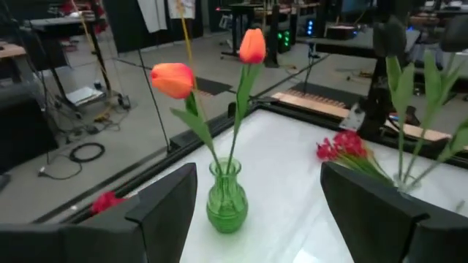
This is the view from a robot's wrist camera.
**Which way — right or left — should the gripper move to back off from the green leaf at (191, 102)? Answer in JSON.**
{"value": "right"}

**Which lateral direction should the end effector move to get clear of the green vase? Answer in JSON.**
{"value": "right"}

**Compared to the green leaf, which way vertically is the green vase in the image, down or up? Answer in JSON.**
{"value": "down"}

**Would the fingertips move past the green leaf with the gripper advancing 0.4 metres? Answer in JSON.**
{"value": true}

